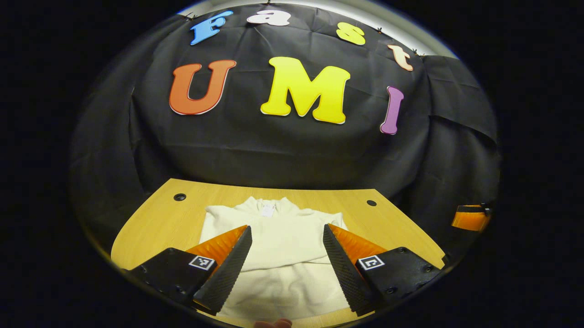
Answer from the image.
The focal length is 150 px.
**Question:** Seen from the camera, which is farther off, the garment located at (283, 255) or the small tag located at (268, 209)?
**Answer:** The small tag.

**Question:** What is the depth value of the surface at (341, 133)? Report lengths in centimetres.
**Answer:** About 58.3 centimetres.

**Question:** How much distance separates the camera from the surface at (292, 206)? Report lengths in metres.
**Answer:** About 0.500 metres.

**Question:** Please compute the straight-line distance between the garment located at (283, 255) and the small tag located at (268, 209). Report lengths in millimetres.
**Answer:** About 208 millimetres.

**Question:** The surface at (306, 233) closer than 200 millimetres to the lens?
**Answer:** No.

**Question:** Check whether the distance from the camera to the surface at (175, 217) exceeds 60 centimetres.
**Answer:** No.

